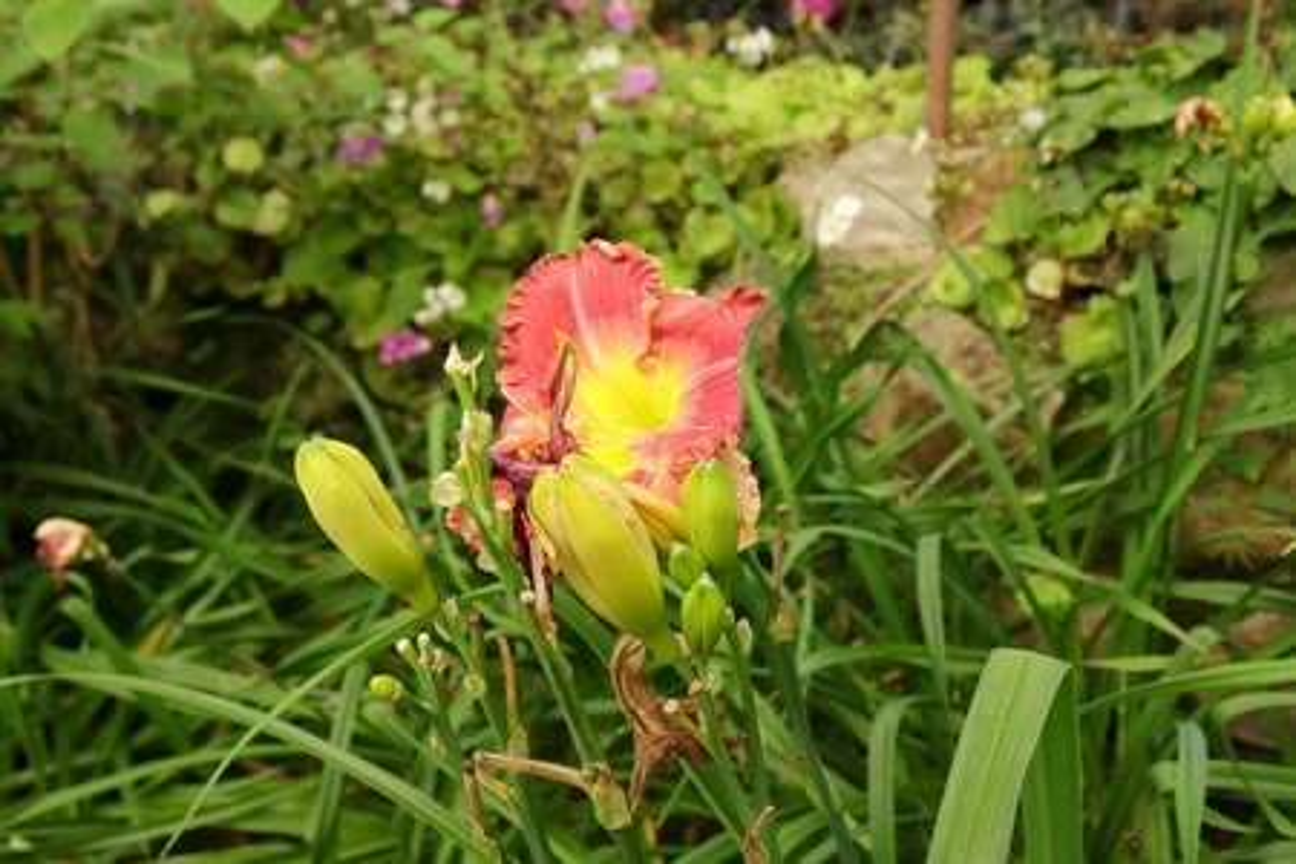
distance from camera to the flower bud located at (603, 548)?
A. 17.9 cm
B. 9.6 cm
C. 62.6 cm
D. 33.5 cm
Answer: C.
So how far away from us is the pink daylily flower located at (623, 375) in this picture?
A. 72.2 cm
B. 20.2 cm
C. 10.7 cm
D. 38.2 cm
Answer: A.
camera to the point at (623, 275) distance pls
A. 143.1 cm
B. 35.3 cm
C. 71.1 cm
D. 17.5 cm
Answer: C.
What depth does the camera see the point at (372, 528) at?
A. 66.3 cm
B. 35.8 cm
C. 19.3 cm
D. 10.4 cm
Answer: A.
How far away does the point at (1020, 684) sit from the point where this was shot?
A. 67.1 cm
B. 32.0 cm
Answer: A.
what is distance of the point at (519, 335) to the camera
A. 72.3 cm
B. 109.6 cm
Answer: A.
